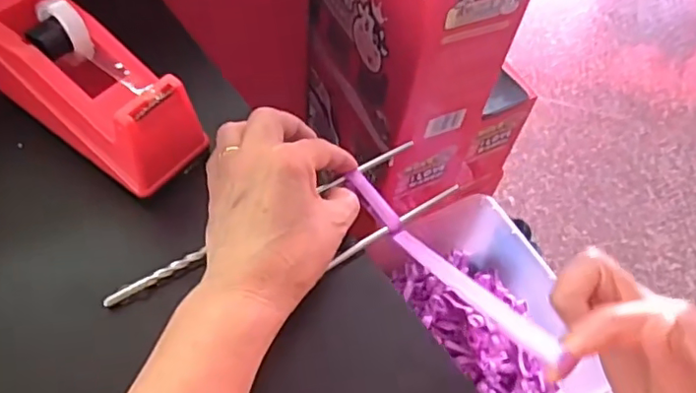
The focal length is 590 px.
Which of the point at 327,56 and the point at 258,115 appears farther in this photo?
the point at 327,56

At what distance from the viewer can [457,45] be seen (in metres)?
0.516

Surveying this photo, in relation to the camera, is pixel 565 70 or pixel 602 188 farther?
pixel 565 70

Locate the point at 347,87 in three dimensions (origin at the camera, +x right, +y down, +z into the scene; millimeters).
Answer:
(-1, -124, 666)

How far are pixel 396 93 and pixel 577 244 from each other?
938 mm

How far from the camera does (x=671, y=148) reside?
1.556 meters

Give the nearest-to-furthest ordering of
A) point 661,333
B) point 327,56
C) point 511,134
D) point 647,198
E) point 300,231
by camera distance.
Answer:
point 661,333 → point 300,231 → point 327,56 → point 511,134 → point 647,198

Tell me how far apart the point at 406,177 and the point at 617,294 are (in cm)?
39.3

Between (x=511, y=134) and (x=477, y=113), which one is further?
(x=511, y=134)

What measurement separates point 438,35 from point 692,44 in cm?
178.7

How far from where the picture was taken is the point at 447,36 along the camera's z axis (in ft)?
1.637

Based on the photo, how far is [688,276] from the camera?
4.300ft

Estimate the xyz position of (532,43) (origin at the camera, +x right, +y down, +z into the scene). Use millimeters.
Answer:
(555, -460, 1786)

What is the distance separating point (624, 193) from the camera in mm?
1448

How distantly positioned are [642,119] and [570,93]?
0.662 feet

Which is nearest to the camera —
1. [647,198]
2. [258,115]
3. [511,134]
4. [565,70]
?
[258,115]

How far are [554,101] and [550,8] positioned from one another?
1.880ft

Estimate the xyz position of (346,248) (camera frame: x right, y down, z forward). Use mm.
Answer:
(-1, 33, 368)

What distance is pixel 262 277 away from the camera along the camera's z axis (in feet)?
0.975

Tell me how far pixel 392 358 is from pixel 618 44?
1.743 metres

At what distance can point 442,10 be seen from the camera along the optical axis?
47.2cm

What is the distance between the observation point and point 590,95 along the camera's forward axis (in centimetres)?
164.7

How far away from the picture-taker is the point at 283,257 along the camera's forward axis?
0.305 metres
